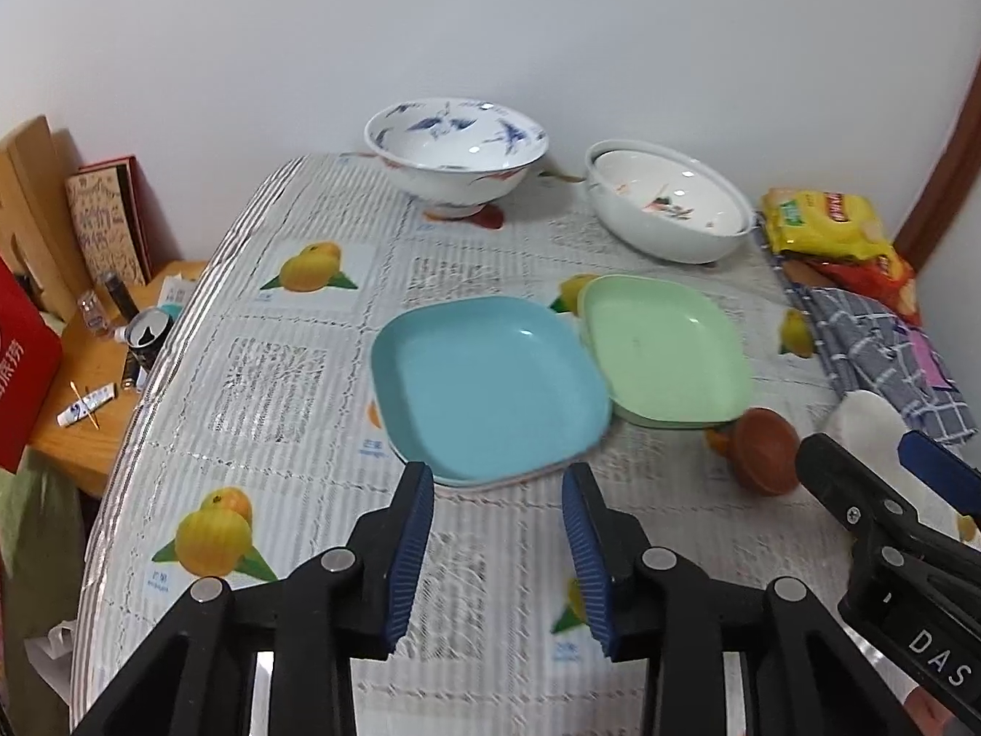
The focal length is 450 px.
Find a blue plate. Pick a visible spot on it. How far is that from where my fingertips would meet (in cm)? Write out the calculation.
Where the fingertips would meet: at (496, 480), depth: about 13.1 cm
Blue plate: at (490, 389), depth: about 30.7 cm
Forward = object depth - fingertip depth = 30.7 - 13.1 = 17.6 cm
Right of the fingertips: about -0.5 cm
Down from the fingertips: about -1.7 cm
Straight-line distance = sqrt(forward^2 + right^2 + down^2) = sqrt(17.6^2 + (-0.5)^2 + (-1.7)^2) = 17.7 cm
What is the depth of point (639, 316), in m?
0.382
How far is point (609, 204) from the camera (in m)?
0.402
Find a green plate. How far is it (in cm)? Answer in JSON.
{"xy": [668, 353], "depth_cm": 36.1}
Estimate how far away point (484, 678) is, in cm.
20.0
